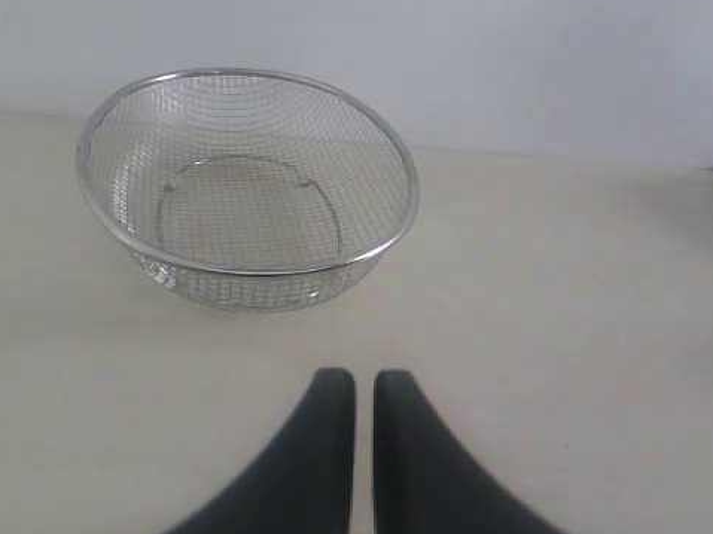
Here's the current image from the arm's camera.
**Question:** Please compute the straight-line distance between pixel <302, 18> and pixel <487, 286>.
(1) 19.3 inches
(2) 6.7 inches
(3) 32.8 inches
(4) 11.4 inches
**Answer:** (4)

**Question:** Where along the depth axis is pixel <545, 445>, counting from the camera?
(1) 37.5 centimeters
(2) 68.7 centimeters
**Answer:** (1)

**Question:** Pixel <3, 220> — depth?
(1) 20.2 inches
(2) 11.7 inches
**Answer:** (1)

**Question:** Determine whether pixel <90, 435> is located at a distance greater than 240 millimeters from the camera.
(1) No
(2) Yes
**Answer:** (2)

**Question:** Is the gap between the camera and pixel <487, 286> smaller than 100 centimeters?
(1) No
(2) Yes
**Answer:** (2)

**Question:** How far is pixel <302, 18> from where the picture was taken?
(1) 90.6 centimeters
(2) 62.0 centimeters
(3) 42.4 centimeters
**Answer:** (2)

